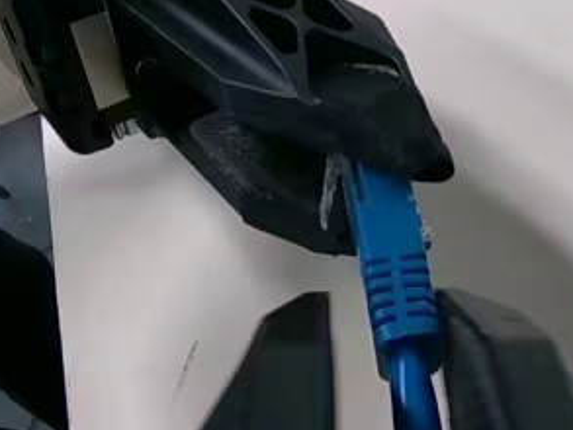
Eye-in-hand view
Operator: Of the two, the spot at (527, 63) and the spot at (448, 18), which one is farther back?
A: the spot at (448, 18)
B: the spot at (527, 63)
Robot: A
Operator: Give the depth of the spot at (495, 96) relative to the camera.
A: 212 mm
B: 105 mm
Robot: A
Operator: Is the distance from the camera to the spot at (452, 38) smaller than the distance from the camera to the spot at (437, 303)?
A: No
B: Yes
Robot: A
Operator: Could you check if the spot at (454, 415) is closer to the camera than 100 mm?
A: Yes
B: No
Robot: A
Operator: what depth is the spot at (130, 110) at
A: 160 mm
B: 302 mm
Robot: A
